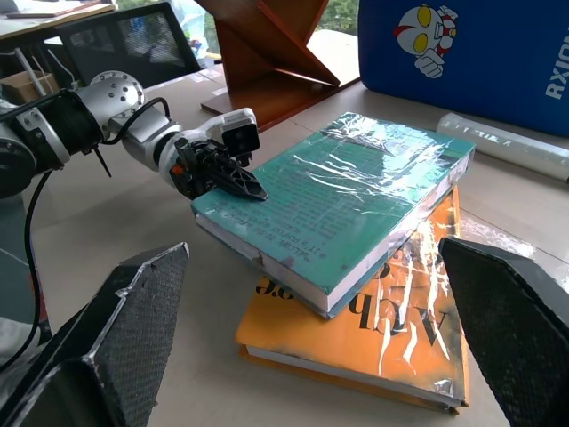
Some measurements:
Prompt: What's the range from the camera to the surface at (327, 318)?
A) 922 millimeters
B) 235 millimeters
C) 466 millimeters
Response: B

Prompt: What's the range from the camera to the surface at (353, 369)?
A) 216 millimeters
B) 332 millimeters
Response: A

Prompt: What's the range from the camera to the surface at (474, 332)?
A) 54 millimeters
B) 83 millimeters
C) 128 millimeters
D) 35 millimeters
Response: B

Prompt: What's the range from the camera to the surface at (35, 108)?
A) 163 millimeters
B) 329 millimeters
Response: B

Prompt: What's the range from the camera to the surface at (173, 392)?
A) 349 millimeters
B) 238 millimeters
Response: B

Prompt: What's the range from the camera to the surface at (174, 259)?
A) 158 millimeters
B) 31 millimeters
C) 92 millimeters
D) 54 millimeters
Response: C

